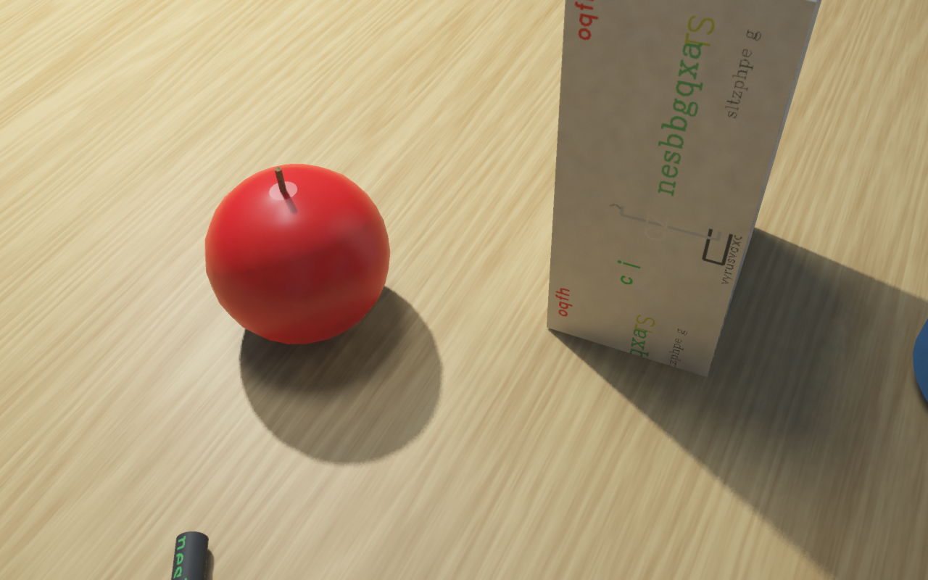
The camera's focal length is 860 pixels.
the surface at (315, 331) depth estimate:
323 mm.
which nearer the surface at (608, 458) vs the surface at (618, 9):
The surface at (618, 9).
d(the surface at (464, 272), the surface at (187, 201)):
142 mm.
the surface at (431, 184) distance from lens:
416 mm.
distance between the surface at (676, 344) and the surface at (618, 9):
136 mm.
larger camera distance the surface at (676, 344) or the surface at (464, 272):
The surface at (464, 272).
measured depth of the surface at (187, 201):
413 mm.
